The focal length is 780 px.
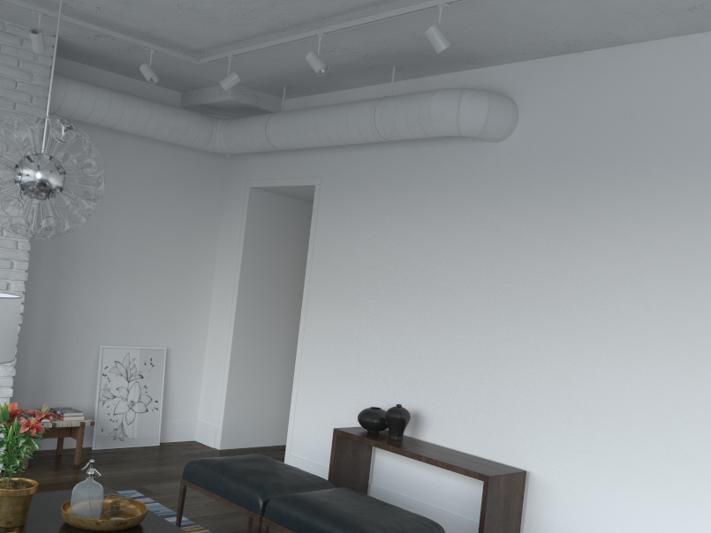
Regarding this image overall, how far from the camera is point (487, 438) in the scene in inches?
199

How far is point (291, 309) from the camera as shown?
303 inches

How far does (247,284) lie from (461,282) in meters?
2.63

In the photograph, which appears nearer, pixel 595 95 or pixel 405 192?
pixel 595 95

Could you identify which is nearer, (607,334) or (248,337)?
(607,334)

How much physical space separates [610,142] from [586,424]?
1.67 m

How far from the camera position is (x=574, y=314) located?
15.4 ft

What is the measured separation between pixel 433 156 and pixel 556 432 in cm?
213

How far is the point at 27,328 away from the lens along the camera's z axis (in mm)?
6353

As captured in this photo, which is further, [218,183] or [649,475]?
[218,183]

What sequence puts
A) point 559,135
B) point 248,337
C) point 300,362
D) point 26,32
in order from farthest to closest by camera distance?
1. point 248,337
2. point 300,362
3. point 26,32
4. point 559,135

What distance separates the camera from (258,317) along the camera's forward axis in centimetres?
743

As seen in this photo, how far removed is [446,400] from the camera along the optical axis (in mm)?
5340

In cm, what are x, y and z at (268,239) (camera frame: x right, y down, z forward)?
(-82, -26, 747)

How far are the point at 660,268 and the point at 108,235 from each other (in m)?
4.55

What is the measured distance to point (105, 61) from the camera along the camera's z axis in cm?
638

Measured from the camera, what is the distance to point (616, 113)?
15.2ft

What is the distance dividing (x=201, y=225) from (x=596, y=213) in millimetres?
3990

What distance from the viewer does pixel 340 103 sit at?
232 inches

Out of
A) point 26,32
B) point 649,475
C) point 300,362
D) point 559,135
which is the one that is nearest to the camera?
point 649,475

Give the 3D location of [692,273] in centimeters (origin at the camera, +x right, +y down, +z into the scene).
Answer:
(182, 4, 421)

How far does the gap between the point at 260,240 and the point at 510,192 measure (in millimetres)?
2972

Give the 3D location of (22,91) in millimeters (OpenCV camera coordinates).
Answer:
(-2396, -1261, 5663)
